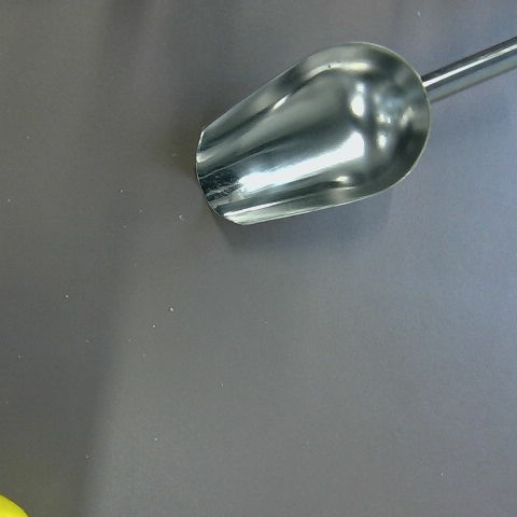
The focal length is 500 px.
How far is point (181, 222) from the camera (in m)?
0.338
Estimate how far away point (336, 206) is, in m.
0.343
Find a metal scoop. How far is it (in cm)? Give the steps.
Pixel: (316, 130)
Opposite edges: (355, 43), (390, 185)
Apparent size = √((390 − 355)² + (185 − 43)²) = 146 px
Real size ≈ 9.1 cm
Depth = focal length × real size ÷ apparent size = 500 × 9.1 ÷ 146 = 31.2 cm
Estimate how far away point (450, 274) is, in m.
0.347
